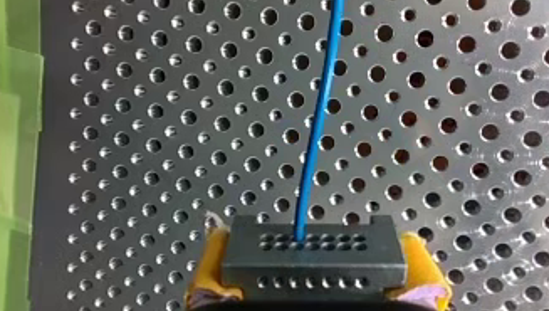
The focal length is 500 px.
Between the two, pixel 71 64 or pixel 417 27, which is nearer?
pixel 417 27

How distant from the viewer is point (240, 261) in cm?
11.0

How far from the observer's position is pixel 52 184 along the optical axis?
12.70 inches

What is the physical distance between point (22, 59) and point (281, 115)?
158mm

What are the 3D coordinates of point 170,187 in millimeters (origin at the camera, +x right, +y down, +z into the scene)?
(-61, 19, 302)

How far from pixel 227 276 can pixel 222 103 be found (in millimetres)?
183

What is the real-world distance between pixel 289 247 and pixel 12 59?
0.868ft

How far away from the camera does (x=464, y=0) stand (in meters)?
0.240

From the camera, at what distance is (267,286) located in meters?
0.111

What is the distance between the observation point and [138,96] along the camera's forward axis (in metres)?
0.295

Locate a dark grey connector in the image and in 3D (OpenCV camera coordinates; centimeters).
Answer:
(313, 256), at (0.8, 2.2, 11.0)

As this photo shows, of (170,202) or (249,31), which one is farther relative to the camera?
(170,202)

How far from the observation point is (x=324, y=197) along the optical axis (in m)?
0.278

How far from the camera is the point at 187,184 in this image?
30.4cm

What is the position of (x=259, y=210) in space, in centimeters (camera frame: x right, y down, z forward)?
(-0.9, 3.2, 29.1)

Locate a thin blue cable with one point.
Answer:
(323, 101)

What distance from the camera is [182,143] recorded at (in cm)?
29.5

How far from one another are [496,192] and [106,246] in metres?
0.234

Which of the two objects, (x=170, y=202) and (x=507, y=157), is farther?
(x=170, y=202)
